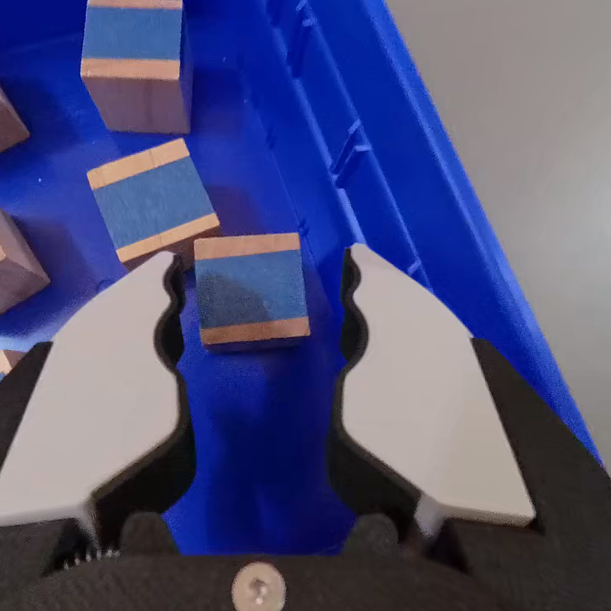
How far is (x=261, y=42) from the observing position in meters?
0.181

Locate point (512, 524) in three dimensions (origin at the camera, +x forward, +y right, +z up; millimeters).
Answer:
(65, 28, -30)

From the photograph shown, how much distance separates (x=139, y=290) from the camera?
0.342 ft

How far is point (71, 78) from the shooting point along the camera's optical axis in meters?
0.201

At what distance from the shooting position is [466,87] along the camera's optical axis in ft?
0.773

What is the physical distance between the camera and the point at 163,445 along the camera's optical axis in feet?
0.228

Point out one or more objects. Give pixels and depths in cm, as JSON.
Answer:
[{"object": "blue bin", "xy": [379, 81], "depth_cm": 12.0}]

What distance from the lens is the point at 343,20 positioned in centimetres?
12.6

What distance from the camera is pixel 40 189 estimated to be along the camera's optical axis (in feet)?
0.619

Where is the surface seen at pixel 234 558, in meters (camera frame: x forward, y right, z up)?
(0.054, -0.009, -0.030)

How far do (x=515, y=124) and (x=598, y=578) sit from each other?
227 millimetres

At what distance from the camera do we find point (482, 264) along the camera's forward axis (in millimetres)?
107
